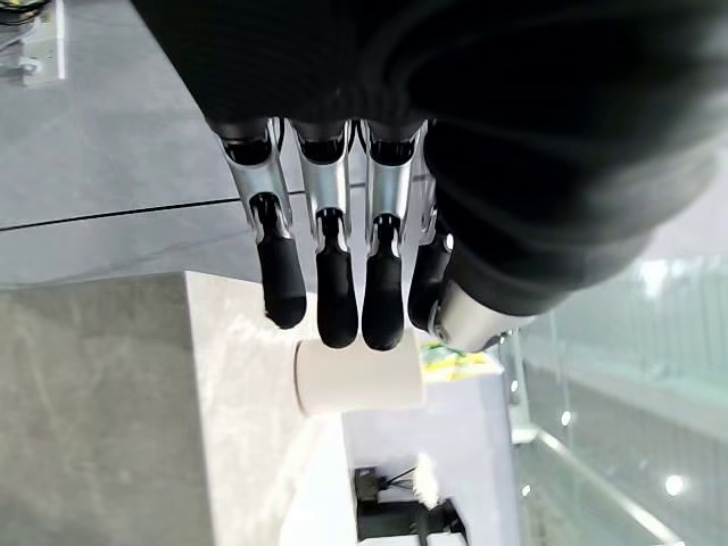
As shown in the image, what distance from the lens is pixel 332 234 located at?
13.5 cm

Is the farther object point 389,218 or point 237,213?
point 237,213

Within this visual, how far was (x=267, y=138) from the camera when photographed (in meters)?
0.11

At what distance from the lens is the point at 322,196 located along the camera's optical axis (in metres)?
0.13

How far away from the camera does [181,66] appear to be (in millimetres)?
67

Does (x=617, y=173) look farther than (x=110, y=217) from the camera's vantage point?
No

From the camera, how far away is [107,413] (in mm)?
212

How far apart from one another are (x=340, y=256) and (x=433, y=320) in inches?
1.67

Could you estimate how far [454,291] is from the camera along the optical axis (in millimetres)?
98

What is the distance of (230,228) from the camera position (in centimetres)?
67.5

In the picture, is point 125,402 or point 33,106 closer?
point 125,402

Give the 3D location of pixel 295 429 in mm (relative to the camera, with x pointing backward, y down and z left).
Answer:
(-346, 131, 73)

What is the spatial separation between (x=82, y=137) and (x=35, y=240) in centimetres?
21.1

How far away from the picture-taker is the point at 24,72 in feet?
2.17

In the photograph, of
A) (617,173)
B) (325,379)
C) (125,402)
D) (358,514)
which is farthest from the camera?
(358,514)

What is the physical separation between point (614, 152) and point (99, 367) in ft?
0.86

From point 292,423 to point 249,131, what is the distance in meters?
0.30

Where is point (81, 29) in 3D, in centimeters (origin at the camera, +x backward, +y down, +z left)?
(-67.1, -50.5, 54.9)

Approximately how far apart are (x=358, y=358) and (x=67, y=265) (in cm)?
63.5

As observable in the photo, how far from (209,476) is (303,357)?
0.17 m

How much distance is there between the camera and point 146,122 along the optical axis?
67.1 cm

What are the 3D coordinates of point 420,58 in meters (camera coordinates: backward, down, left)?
(-0.050, -0.033, -0.007)

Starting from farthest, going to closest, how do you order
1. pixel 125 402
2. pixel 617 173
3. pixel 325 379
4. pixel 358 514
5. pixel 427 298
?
pixel 358 514 > pixel 325 379 > pixel 125 402 > pixel 427 298 > pixel 617 173
